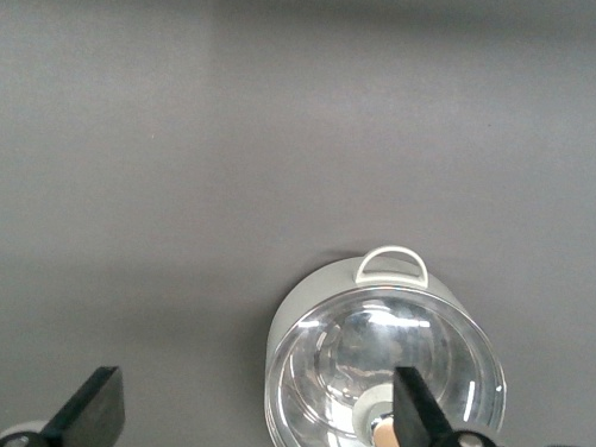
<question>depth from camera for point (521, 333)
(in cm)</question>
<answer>59.6 centimeters</answer>
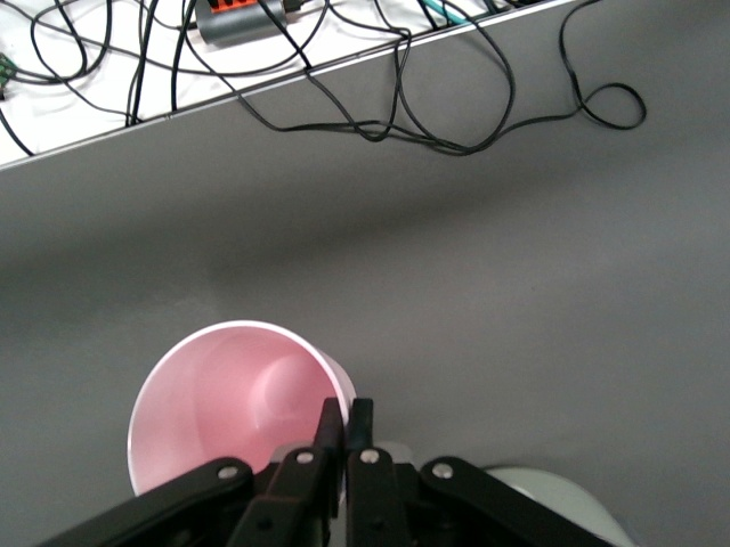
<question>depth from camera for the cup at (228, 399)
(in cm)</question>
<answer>20.6 centimeters</answer>
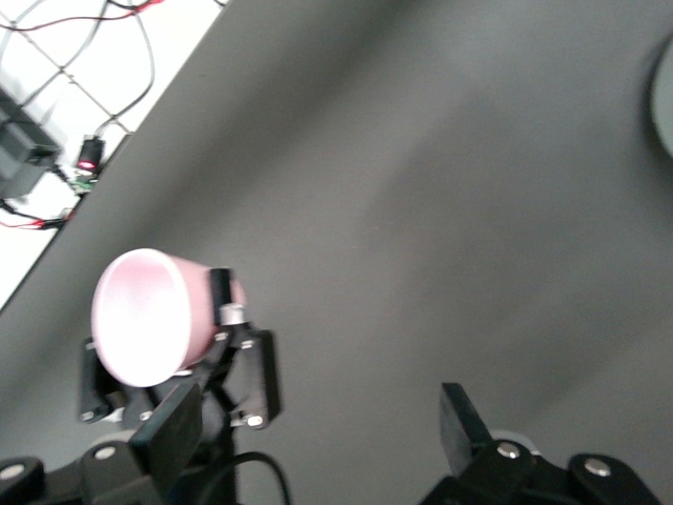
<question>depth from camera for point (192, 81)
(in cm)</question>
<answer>60.2 centimeters</answer>
